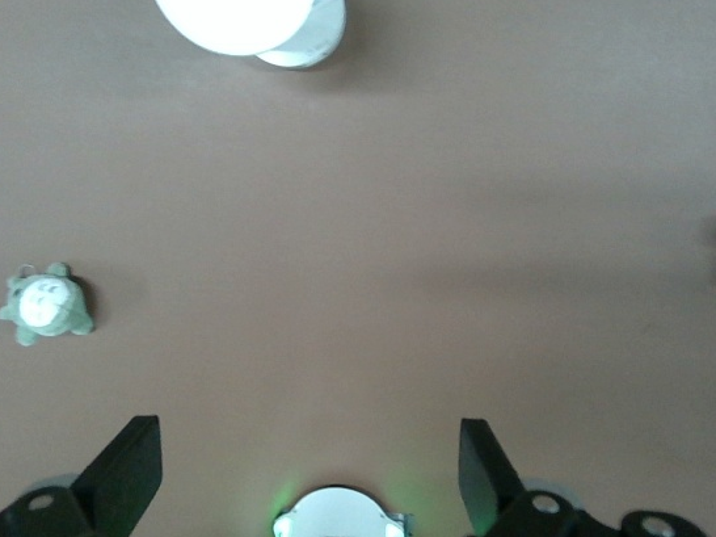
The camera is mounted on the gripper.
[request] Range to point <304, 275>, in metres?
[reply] About 0.646 metres
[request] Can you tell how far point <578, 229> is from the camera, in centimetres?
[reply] About 61.7 centimetres
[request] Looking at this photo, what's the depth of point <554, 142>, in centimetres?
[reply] About 58.8 centimetres
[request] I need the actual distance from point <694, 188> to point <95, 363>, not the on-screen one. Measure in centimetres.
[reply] About 79.6 centimetres
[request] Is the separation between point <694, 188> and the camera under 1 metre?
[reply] Yes
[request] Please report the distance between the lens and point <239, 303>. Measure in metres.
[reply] About 0.661 metres
